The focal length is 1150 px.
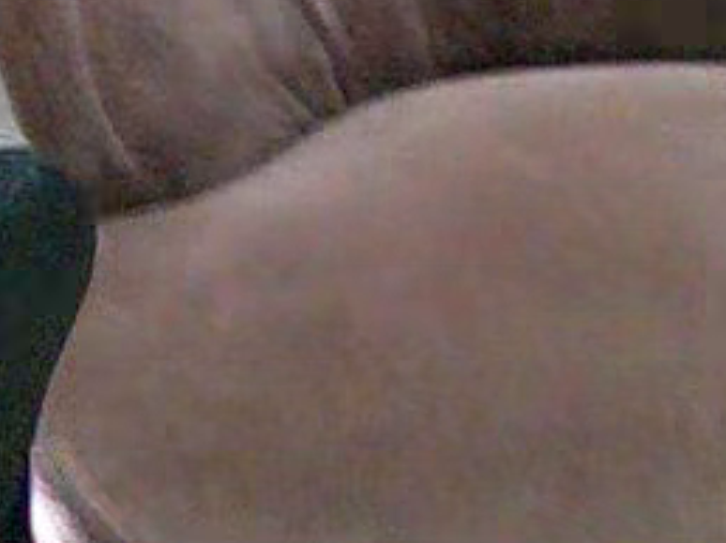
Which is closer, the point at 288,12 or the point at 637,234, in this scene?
the point at 637,234

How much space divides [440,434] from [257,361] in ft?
0.38

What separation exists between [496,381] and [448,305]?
0.06 m

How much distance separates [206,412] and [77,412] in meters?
0.09

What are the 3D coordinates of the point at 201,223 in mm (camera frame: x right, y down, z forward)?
(-106, -32, 754)

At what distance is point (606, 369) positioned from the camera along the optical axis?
55.7cm

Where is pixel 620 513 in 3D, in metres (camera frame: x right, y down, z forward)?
(0.110, 0.102, 0.507)

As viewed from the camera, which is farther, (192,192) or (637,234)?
(192,192)

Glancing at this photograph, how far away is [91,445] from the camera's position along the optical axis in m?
0.63

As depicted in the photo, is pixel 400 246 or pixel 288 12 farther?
pixel 288 12

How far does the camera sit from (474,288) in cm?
61.9

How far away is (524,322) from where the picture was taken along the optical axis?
0.59 metres

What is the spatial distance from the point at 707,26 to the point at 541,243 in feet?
0.91

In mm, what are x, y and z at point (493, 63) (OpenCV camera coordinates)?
(100, -160, 872)

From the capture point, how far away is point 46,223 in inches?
3.58

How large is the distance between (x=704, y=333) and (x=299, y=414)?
202mm

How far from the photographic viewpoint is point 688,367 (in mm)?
548

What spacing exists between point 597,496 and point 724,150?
0.937ft

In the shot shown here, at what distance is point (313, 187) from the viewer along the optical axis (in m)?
0.76

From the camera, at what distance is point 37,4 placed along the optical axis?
72.4cm

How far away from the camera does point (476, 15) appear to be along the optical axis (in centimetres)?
85.1
